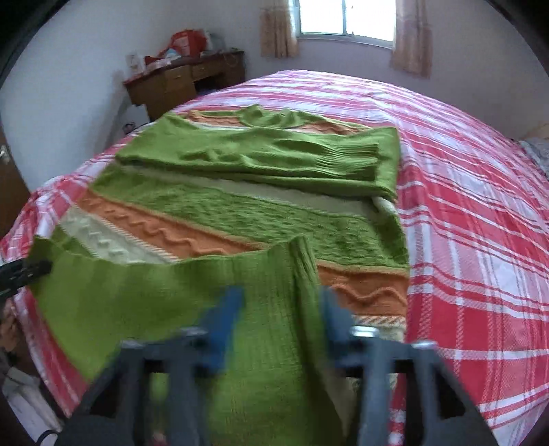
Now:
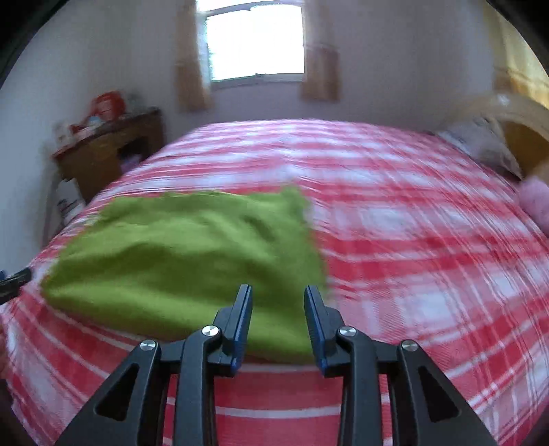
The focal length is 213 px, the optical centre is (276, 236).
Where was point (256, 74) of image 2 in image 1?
[345, 33]
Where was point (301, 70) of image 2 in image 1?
[390, 39]
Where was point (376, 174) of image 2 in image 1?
[462, 145]
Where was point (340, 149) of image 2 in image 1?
[428, 116]
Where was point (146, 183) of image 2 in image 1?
[227, 100]
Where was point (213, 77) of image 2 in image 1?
[300, 28]
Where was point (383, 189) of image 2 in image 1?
[469, 159]
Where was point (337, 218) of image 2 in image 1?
[426, 162]
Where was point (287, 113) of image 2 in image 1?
[374, 77]
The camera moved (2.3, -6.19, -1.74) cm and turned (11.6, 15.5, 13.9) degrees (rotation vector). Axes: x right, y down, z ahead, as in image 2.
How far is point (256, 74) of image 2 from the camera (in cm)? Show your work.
Match in image 1: (345, 33)
Lens distortion: too large to triangulate
Depth: about 160.9 cm
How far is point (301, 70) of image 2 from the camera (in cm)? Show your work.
Match in image 1: (390, 39)
Lens distortion: too large to triangulate
Depth: about 158.6 cm
